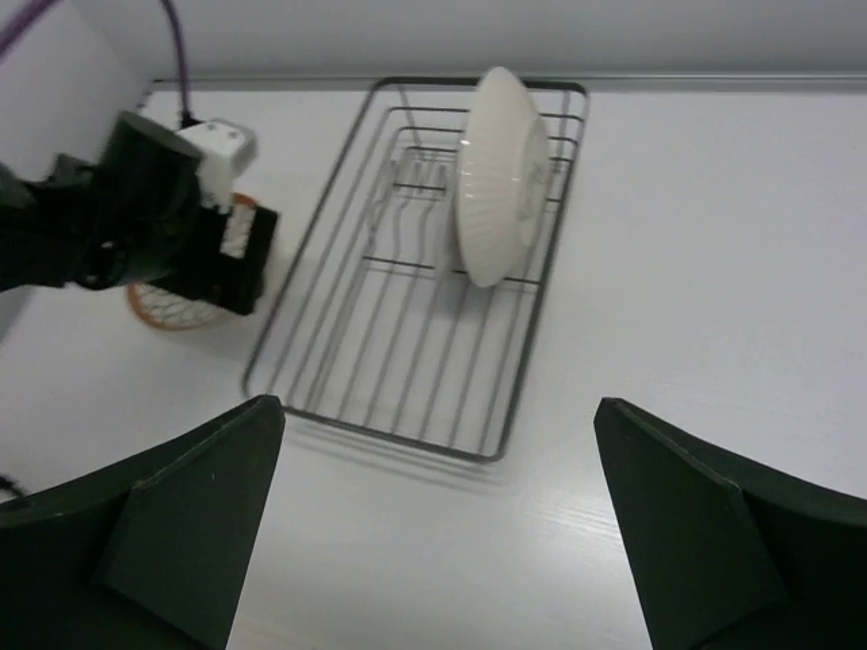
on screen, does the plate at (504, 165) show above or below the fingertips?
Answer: above
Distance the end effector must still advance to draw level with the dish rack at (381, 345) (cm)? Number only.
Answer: 29.2
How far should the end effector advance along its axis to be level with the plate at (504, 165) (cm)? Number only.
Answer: 30.8
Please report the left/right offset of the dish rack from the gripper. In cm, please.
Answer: left by 6.2
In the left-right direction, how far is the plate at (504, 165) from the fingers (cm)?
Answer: right by 5.6
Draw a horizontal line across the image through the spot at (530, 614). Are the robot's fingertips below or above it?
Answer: above
